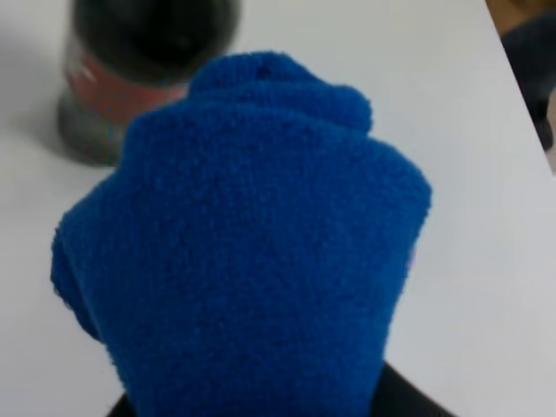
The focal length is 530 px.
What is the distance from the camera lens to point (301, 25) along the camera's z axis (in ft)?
1.336

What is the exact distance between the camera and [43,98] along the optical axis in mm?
324

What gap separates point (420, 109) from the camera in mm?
444

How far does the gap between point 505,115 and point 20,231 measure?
0.407 meters

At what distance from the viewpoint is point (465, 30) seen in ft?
1.565

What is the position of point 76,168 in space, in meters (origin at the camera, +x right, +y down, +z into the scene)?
(-0.122, -0.023, 0.326)

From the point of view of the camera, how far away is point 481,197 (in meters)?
0.460

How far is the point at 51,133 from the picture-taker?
323mm

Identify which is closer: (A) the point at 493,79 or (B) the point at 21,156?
(B) the point at 21,156

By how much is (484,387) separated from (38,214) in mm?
359

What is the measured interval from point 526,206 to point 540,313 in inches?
3.74

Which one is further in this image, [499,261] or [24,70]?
[499,261]

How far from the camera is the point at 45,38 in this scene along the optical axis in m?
0.329

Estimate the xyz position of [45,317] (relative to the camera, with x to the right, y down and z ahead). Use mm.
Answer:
(-132, 64, 305)

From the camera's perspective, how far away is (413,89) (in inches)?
17.49

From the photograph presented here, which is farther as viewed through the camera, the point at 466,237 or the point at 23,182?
the point at 466,237

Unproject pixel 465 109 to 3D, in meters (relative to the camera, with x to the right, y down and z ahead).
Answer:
(0.164, -0.084, 0.465)

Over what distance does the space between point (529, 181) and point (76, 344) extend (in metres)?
0.402

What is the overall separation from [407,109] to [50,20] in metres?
0.273

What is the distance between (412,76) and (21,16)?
29.5 cm

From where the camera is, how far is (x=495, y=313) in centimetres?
44.9
